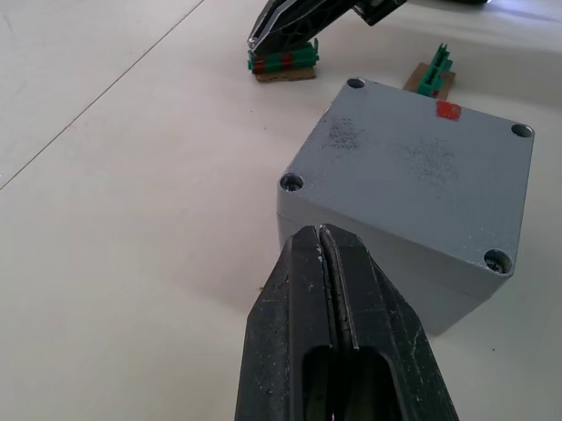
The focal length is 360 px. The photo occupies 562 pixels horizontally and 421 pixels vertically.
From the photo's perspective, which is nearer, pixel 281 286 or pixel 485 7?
pixel 281 286

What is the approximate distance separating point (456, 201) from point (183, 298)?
0.331 feet

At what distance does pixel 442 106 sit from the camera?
0.13m

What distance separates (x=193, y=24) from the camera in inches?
10.28

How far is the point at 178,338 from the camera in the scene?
0.13 metres

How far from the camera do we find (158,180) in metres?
0.17

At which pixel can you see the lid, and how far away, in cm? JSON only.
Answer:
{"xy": [421, 164], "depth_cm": 11.4}

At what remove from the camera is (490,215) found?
0.10 m

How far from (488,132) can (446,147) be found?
19mm

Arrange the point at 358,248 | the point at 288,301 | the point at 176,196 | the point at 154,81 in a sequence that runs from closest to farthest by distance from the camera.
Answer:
1. the point at 288,301
2. the point at 358,248
3. the point at 176,196
4. the point at 154,81

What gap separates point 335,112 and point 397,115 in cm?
2.2

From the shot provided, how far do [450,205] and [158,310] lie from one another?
0.350 ft

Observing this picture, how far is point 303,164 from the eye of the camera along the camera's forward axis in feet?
0.37

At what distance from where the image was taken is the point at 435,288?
0.353 ft

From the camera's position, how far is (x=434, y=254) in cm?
9.3

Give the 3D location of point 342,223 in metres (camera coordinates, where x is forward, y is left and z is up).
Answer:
(0.101, -0.017, -0.004)

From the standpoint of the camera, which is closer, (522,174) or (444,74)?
(522,174)

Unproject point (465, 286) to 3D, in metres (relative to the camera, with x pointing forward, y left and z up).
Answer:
(0.100, -0.052, -0.021)
